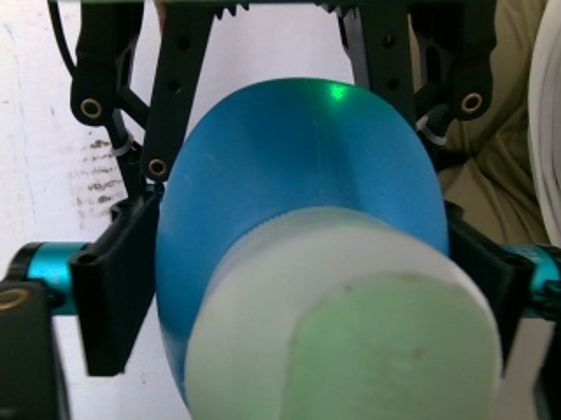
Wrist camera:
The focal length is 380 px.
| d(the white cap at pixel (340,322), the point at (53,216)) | 0.32 metres |
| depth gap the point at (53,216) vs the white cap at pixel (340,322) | 0.25 metres |
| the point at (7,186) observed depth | 0.30 metres |
